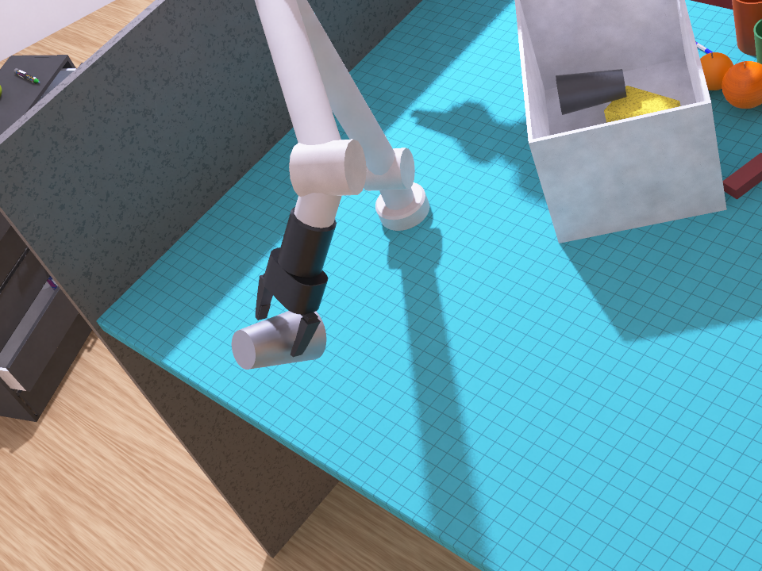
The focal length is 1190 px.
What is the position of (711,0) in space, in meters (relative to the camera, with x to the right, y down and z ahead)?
(0.721, -0.623, 2.607)

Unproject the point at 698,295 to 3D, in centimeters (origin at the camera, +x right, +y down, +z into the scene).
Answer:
(46.1, 1.4, 173.8)

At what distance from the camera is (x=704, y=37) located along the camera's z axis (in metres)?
2.096

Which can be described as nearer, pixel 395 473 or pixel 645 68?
pixel 395 473

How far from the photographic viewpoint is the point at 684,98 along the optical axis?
2008 mm

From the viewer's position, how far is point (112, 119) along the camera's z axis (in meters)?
1.985

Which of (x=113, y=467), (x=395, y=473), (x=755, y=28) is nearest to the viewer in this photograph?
(x=395, y=473)

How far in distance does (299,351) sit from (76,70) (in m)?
0.676

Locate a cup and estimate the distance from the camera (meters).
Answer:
(589, 89), 1.973 meters

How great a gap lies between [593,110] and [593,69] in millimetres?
87

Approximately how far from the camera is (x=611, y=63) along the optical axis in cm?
208.7

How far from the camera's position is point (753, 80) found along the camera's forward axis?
189.8 cm

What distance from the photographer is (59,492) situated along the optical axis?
10.010 ft

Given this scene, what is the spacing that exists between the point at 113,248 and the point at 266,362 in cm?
62.2

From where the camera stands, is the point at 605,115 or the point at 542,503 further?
the point at 605,115

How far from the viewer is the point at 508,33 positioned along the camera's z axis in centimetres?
227.6

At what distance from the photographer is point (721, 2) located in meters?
2.593

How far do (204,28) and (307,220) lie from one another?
2.366ft
